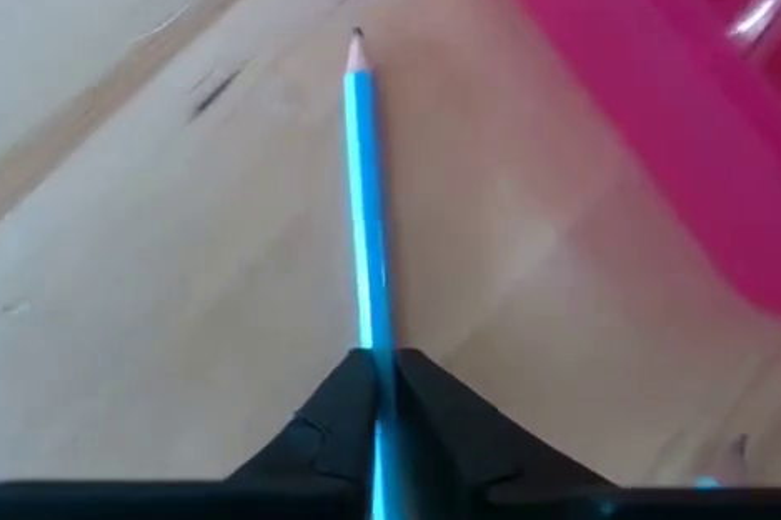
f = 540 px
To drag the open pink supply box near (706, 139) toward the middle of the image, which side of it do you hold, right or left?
Left
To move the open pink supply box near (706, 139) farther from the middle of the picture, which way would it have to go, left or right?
Right
